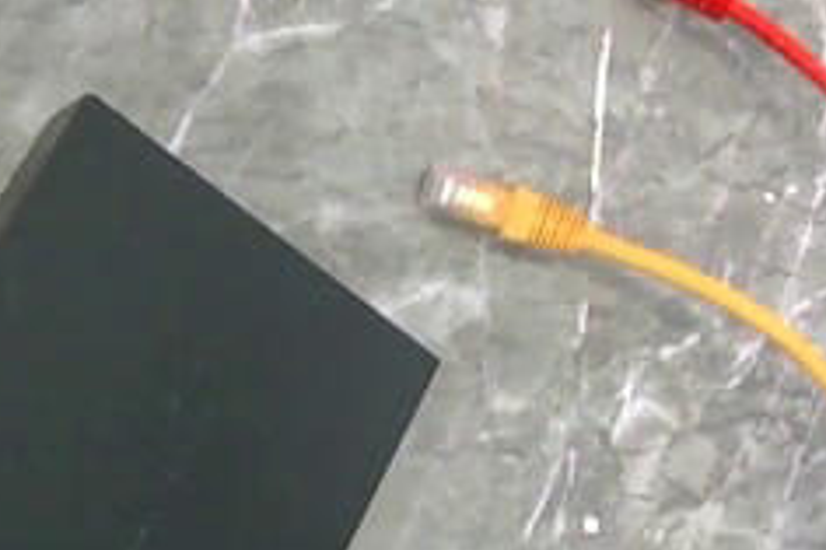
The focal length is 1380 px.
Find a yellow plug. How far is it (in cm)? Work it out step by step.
Pixel: (516, 211)
Edge pixels: (426, 178), (586, 240)
Apparent size = √((586 - 426)² + (240 - 178)²) = 172 px
Real size ≈ 4.6 cm
Depth = focal length · real size / apparent size = 1380 · 4.6 / 172 = 36.9 cm
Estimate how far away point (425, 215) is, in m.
0.347
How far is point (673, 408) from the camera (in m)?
0.394
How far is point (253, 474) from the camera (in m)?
0.294
